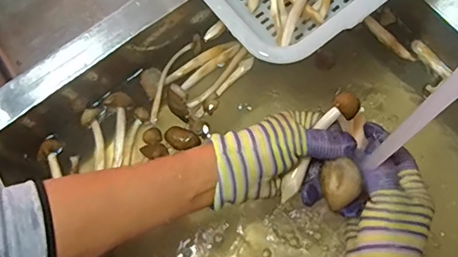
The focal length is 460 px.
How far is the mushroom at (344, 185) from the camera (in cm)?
39.3
